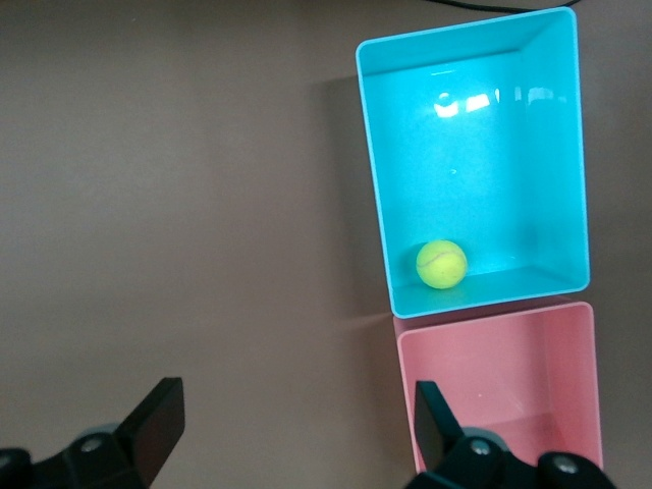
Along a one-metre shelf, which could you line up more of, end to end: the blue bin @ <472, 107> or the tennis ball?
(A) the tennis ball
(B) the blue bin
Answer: (A) the tennis ball
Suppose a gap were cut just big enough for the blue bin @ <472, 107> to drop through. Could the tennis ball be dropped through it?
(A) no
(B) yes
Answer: (B) yes
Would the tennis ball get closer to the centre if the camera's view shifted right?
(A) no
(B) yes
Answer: (B) yes
